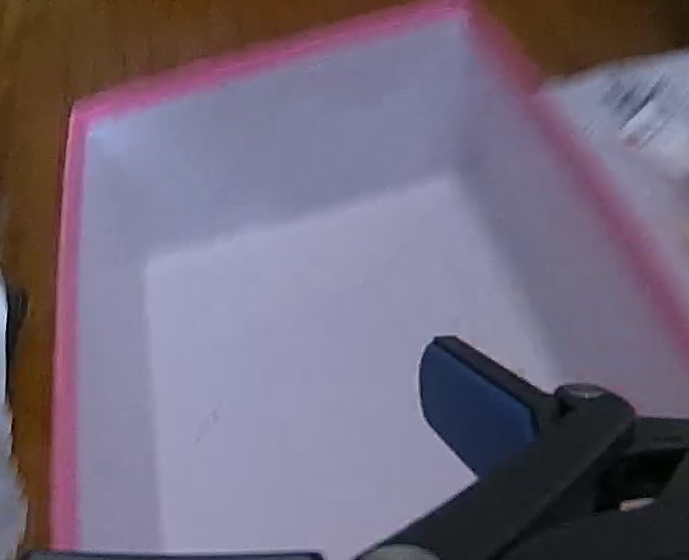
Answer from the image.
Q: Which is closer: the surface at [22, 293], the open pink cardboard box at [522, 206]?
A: the open pink cardboard box at [522, 206]
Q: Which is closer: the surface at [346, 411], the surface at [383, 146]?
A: the surface at [346, 411]
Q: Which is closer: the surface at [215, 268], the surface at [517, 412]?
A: the surface at [517, 412]
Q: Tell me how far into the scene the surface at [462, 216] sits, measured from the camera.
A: 16.2 in
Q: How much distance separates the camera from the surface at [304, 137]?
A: 15.5 in
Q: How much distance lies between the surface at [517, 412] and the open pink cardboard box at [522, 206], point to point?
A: 10.3 in
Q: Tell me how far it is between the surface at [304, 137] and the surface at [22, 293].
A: 34.4 in
